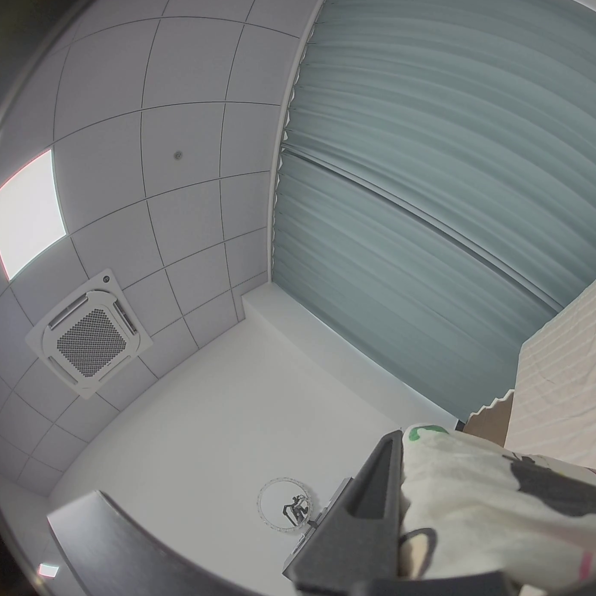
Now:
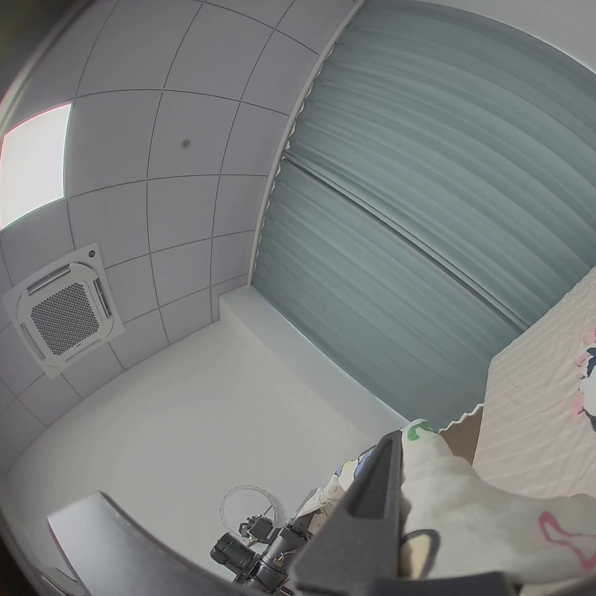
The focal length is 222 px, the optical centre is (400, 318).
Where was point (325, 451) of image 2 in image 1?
[356, 439]
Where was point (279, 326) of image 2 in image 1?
[303, 320]
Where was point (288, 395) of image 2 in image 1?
[318, 386]
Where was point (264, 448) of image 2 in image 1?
[296, 441]
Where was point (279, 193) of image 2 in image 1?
[285, 186]
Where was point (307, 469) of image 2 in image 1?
[339, 458]
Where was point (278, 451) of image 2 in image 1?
[310, 442]
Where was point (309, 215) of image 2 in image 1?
[317, 204]
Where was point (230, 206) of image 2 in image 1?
[236, 208]
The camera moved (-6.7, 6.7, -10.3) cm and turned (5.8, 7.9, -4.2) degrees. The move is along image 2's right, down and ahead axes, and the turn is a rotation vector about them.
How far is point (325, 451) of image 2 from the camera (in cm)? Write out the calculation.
In image 1: (356, 439)
Lens distortion: too large to triangulate
Depth: about 201.4 cm
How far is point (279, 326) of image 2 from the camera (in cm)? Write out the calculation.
In image 1: (303, 320)
Lens distortion: too large to triangulate
Depth: about 236.1 cm
